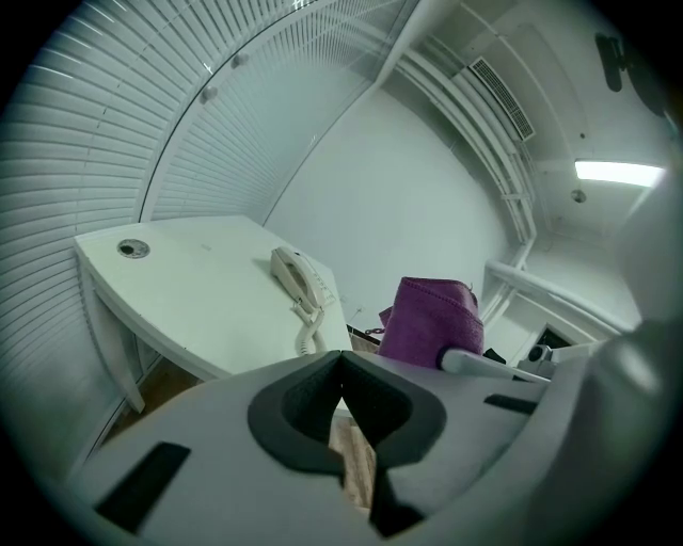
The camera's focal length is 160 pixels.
**Say the depth of point <491, 311>. Roughly is fine. Tell me briefly.**
The estimated depth of point <491, 311> from the camera is 1.9 m.

**Which of these is closer to the viewer: point <469, 190> or point <328, 143>? Tell me briefly.**
Between point <469, 190> and point <328, 143>, the one more in the foreground is point <328, 143>.

**Figure out whether point <236, 342> or point <448, 267> is nearer the camera. Tell me briefly.**
Looking at point <448, 267> and point <236, 342>, the camera sits closer to point <236, 342>.

